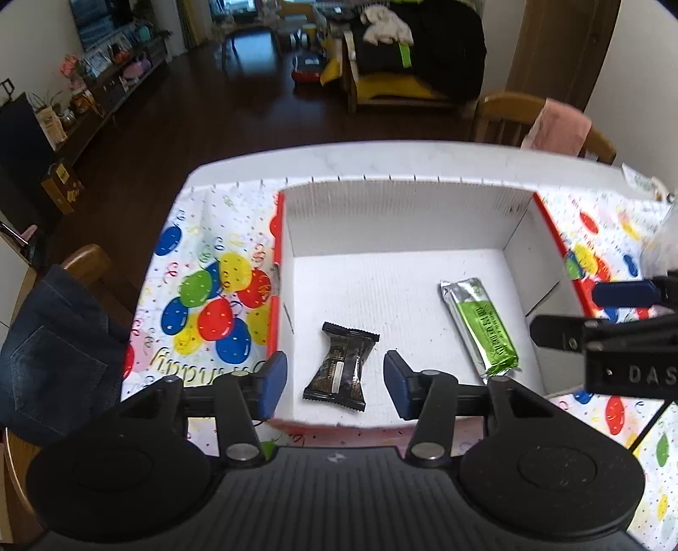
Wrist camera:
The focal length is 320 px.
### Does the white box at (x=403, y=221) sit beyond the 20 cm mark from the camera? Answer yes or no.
Yes.

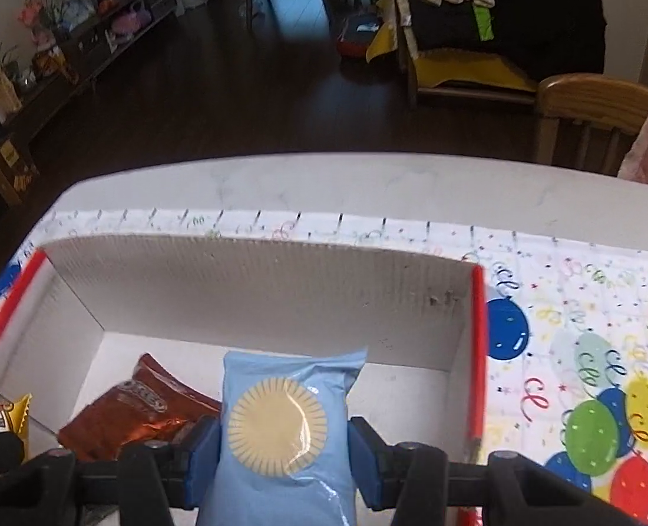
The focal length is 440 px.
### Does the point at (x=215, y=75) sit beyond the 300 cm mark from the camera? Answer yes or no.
No.

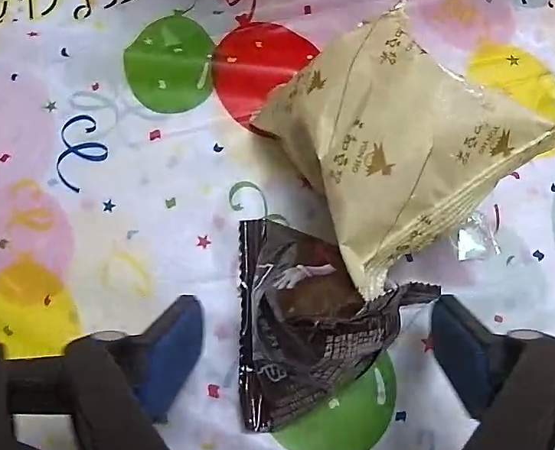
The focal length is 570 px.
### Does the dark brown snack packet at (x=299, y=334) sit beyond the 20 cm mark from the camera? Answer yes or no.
No.

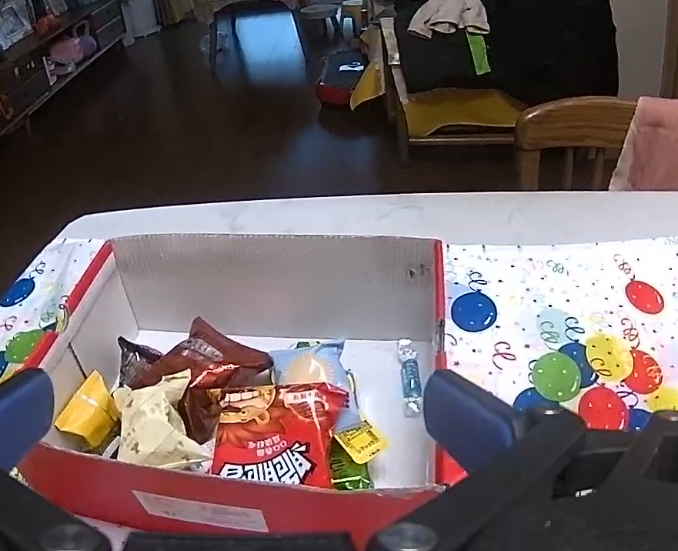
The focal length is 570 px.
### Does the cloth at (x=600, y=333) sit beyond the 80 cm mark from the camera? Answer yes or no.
No.

